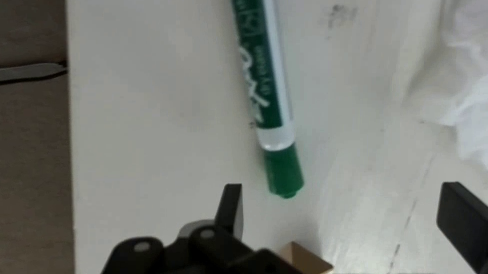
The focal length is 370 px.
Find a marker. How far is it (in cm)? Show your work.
Position in the image: (273, 133)
Edge pixels: (246, 83), (284, 75)
Apparent size = sqrt((284 - 246)**2 + (83 - 75)**2) = 39 px
True size ~ 1.7 cm
Distance = focal length * true size / apparent size = 370 * 1.7 / 39 = 16.1 cm
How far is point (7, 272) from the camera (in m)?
1.445
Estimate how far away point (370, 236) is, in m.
0.218
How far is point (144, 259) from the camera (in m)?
0.102
